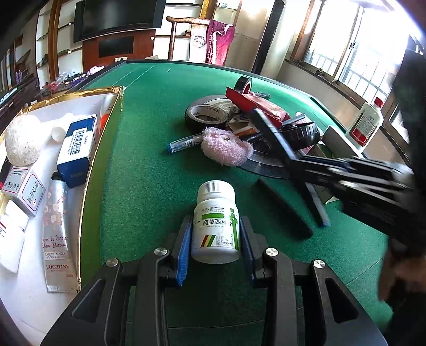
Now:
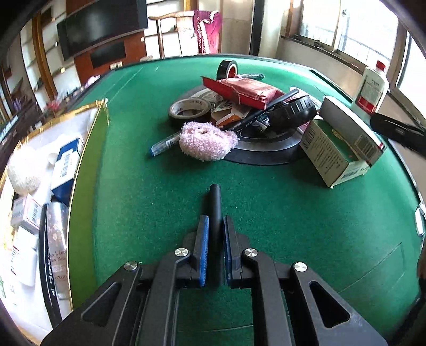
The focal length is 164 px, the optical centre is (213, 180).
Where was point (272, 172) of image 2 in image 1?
[279, 184]
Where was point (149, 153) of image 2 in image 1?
[167, 149]
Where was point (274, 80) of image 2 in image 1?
[279, 102]
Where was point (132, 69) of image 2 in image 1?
[144, 65]
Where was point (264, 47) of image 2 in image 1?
[267, 67]
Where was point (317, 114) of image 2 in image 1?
[320, 140]
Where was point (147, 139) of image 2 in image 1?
[163, 135]
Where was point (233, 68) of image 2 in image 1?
[248, 85]
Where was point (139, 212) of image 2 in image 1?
[155, 205]
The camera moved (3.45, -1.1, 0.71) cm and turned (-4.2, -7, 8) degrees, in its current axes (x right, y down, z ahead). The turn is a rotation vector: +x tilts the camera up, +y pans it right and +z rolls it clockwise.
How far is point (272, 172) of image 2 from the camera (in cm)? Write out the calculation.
Same point in image 1: (279, 184)
Lens distortion: small
With the camera's turn undone = (279, 184) rotated by (4.2, 7, -8) degrees = (303, 161)
Disparity in x = 303 - 272 = 31 px
Pixels from centre = 303 - 213 = 90 px
Depth = (focal length × move right - pixels from centre × move ahead) / disparity = (164 × 3.45 - 90 × 0.71) / 31 = (565.8 - 63.9) / 31 = 501.9 / 31 = 16.2 cm
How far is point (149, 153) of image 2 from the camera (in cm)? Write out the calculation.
Same point in image 1: (167, 149)
Lens distortion: too large to triangulate
Depth ≈ 16.9 cm
